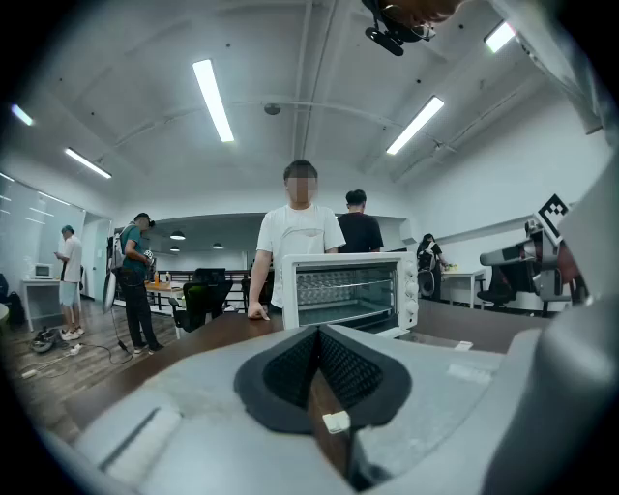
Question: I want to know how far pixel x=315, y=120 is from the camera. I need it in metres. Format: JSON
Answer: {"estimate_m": 2.031}

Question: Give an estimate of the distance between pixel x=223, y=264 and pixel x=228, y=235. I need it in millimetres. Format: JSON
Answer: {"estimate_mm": 890}

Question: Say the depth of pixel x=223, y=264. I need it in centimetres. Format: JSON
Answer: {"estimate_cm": 397.9}

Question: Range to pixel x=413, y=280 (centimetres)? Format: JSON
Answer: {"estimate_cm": 41.8}

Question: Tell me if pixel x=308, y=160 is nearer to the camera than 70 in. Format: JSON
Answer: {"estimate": false}

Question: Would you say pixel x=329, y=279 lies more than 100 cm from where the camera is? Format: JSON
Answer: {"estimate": false}

